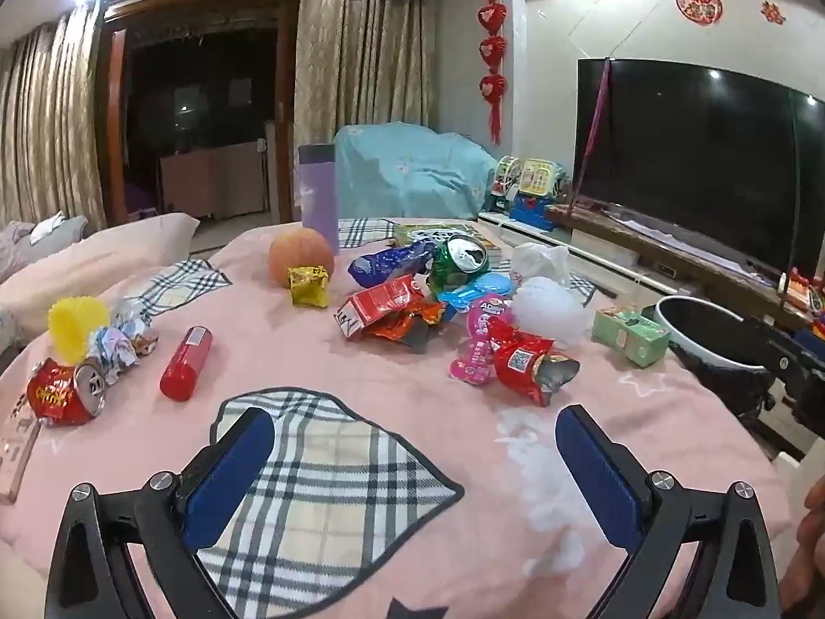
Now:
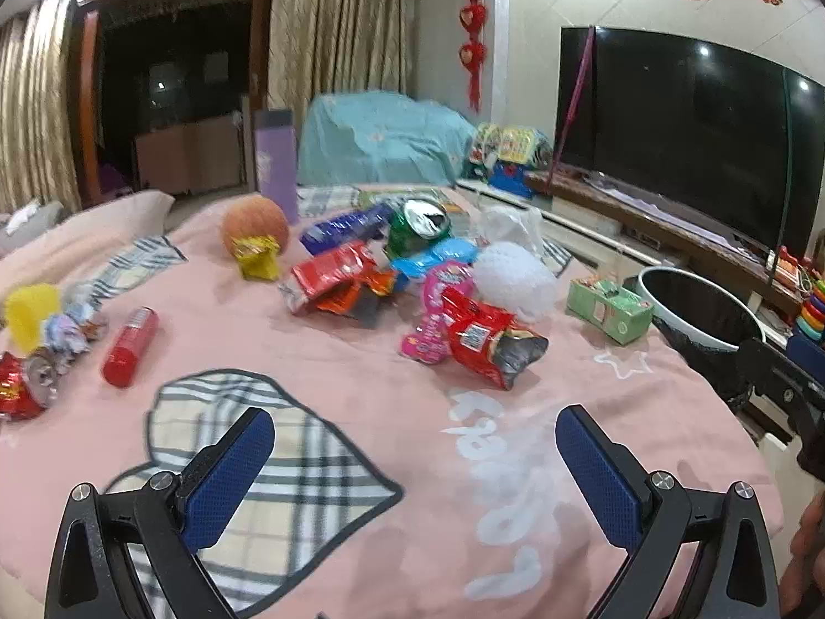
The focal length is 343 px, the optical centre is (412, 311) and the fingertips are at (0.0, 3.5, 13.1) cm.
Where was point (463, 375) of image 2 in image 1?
[506, 394]
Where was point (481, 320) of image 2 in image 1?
[524, 345]
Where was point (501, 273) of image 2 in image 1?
[537, 305]
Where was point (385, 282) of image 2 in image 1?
[435, 313]
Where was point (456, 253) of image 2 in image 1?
[495, 286]
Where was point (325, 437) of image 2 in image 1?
[392, 446]
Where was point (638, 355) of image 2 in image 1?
[657, 376]
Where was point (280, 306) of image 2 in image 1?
[334, 332]
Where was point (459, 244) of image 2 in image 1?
[496, 279]
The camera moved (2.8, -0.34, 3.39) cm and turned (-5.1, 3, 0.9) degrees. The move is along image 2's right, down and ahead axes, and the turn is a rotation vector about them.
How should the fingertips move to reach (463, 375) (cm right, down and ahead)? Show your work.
In image 1: (506, 394)
Lens distortion: too large to triangulate
Estimated depth ≈ 24.8 cm
Right of the camera = (x - centre x) × depth / focal length = (463 - 412) × 24.8 / 343 = 3.7 cm
Down from the camera = (y - centre y) × depth / focal length = (375 - 311) × 24.8 / 343 = 4.6 cm
Offset = (right, down, depth) - fingertips = (3.7, 4.6, 24.8) - (0.0, 3.5, 13.1) = (3.7, 1.1, 11.7) cm
Between the fingers? no
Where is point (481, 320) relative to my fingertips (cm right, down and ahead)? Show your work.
In image 1: (524, 345)
Lens distortion: too large to triangulate
Estimated depth ≈ 23.0 cm
Right of the camera = (x - centre x) × depth / focal length = (481 - 412) × 23.0 / 343 = 4.6 cm
Down from the camera = (y - centre y) × depth / focal length = (320 - 311) × 23.0 / 343 = 0.6 cm
Offset = (right, down, depth) - fingertips = (4.6, 0.6, 23.0) - (0.0, 3.5, 13.1) = (4.6, -2.9, 9.9) cm
Between the fingers? no
